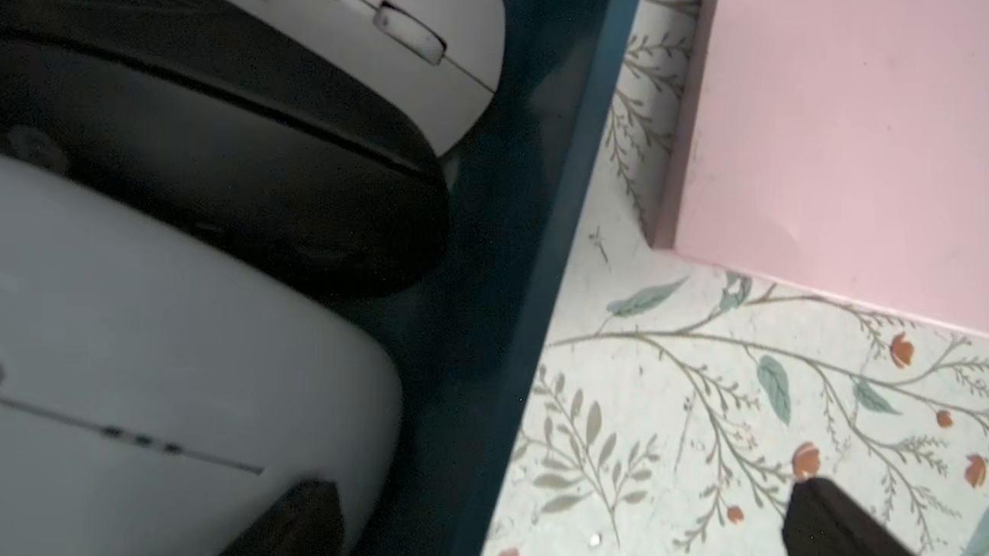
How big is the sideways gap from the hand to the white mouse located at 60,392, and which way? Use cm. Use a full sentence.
The lateral offset of the white mouse located at 60,392 from the gripper fingertips is 6.6 cm left.
